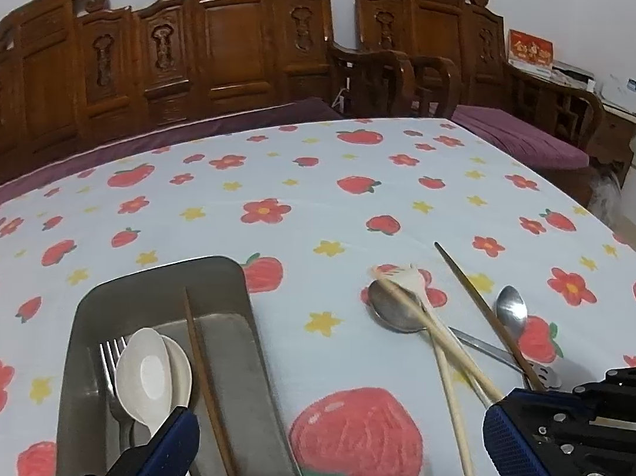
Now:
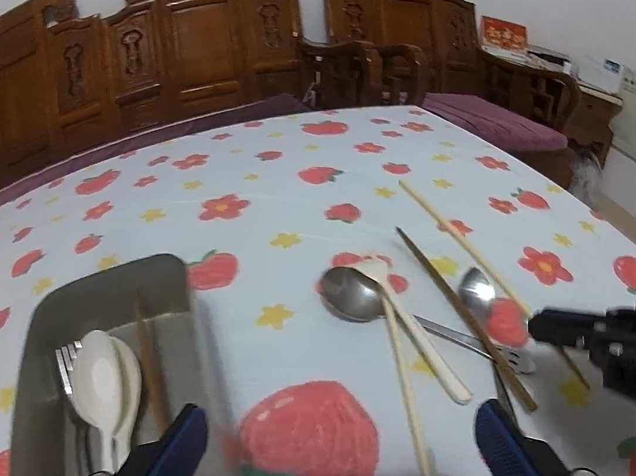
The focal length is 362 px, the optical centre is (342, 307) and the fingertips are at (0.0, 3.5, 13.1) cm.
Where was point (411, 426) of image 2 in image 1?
[455, 433]
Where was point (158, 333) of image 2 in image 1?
[204, 334]
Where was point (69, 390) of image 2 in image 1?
[111, 385]
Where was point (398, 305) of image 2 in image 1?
[436, 318]
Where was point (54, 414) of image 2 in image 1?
[96, 408]
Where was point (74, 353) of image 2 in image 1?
[120, 349]
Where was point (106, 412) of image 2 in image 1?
[153, 410]
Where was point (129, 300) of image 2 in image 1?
[178, 299]
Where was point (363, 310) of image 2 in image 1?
[408, 321]
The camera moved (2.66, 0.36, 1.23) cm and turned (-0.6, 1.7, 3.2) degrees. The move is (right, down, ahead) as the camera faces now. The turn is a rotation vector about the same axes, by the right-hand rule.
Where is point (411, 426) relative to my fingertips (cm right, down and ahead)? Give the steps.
Match in image 1: (455, 433)
Lens distortion: too large to triangulate
Estimated depth ≈ 20.0 cm
Right of the camera ≈ 4.0 cm
Down from the camera ≈ 6.9 cm
From the fingertips = (right, down, depth) − fingertips = (4.0, 6.9, 20.0) − (0.0, 3.5, 13.1) = (4.0, 3.4, 6.9) cm
Would closing now pinch that exact spot? no
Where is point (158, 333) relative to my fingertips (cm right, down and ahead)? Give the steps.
Match in image 1: (204, 334)
Lens distortion: too large to triangulate
Estimated depth ≈ 24.1 cm
Right of the camera ≈ -13.5 cm
Down from the camera ≈ 1.9 cm
From the fingertips = (right, down, depth) − fingertips = (-13.5, 1.9, 24.1) − (0.0, 3.5, 13.1) = (-13.5, -1.6, 11.0) cm
Would closing now pinch that exact spot? no
